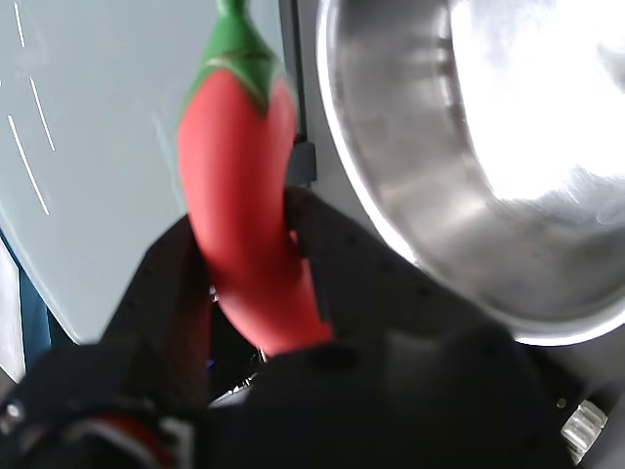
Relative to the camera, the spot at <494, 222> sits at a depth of 24.9 centimetres.
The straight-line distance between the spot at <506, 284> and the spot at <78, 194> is 41.2 centimetres.
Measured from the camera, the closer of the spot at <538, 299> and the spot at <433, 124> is the spot at <538, 299>.
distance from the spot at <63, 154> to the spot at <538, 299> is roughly 42.9 centimetres
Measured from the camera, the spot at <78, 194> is 40.4 centimetres away.
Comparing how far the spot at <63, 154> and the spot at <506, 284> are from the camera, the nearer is the spot at <506, 284>.
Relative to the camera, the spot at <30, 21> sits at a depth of 27.3 centimetres.
